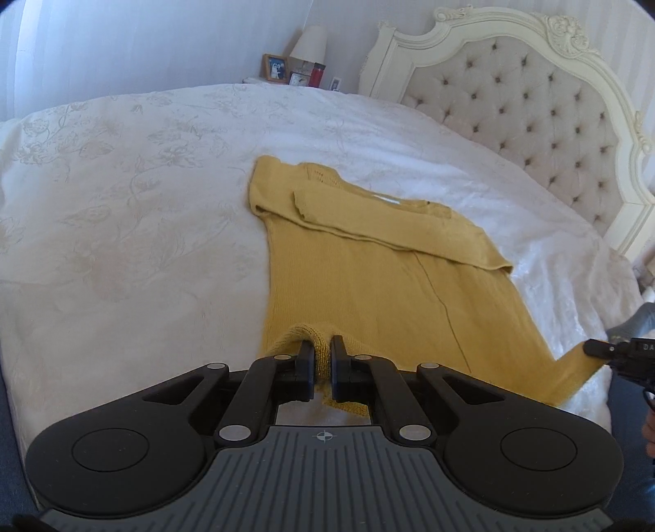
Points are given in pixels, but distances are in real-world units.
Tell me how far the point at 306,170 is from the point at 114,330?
15.12 inches

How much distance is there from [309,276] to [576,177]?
1.556m

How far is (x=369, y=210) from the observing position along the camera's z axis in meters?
0.456

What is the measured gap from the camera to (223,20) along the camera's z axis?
108.8 cm

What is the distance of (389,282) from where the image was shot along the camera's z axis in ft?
1.127

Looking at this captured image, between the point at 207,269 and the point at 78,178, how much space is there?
0.251 m

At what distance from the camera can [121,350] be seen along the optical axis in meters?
0.189

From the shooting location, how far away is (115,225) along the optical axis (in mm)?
267

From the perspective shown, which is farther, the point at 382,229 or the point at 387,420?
the point at 382,229

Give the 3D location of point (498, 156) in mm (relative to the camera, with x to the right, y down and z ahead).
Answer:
(754, -503, 1090)

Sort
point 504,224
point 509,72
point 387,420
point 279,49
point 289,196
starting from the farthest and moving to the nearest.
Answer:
point 279,49, point 509,72, point 504,224, point 289,196, point 387,420

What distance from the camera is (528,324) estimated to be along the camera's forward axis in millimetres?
371

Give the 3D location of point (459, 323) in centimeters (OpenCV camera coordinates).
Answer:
(15.8, 5.9, 32.8)

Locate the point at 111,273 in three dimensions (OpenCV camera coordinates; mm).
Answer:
(-191, 1, 228)

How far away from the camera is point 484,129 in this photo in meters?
1.248

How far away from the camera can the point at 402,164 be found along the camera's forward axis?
2.166ft

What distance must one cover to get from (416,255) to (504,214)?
0.475m

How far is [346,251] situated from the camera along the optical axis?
360 millimetres

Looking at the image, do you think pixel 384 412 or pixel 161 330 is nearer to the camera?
pixel 384 412

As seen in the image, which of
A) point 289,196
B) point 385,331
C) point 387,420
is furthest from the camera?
point 289,196

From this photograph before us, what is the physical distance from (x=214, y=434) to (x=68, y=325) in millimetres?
218

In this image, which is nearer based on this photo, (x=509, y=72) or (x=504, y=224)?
(x=504, y=224)

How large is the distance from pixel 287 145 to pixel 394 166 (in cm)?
24.2
